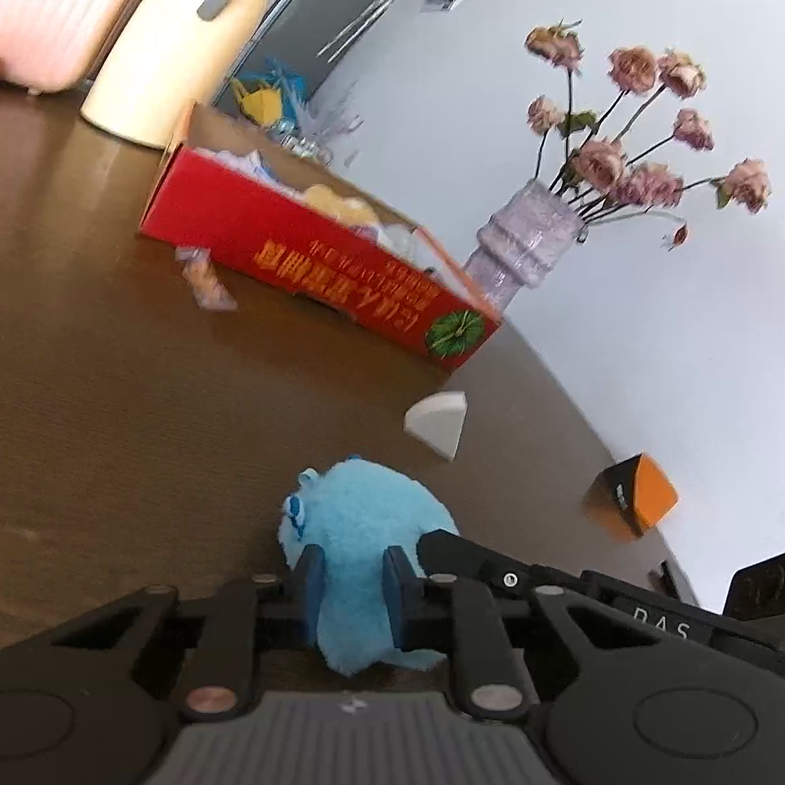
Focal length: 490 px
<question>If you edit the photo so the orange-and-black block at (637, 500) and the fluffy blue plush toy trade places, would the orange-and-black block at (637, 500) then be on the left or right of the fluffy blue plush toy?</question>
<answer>Left</answer>
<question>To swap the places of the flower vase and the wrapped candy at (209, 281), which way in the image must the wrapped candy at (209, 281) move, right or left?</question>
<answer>Right</answer>
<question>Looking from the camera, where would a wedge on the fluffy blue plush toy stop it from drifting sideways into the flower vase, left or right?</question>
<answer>Right</answer>
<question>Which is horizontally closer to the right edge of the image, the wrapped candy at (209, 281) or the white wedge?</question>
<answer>The white wedge</answer>
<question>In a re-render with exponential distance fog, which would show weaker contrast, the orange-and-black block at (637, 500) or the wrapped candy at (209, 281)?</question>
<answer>The orange-and-black block</answer>
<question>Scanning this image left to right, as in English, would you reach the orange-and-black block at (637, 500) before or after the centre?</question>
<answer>After</answer>
